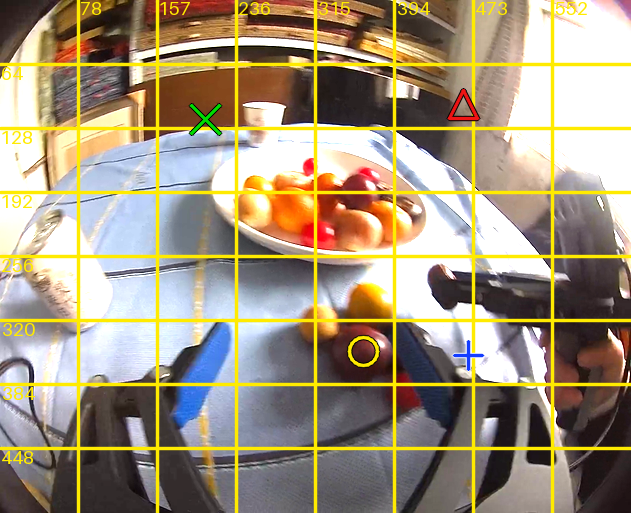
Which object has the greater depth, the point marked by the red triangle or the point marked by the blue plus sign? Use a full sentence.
Between the point marked by the red triangle and the point marked by the blue plus sign, the more distant from the lens is the point marked by the red triangle.
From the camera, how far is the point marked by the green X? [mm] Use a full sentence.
The camera depth at the point marked by the green X is 976 millimeters.
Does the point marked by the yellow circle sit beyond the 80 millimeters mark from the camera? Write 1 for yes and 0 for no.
1
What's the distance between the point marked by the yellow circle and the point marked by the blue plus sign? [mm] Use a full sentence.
The actual distance between the point marked by the yellow circle and the point marked by the blue plus sign is close to 119 millimeters.
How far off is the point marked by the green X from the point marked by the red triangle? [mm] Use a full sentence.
The distance of the point marked by the red triangle from the point marked by the green X is about 1571 millimeters.
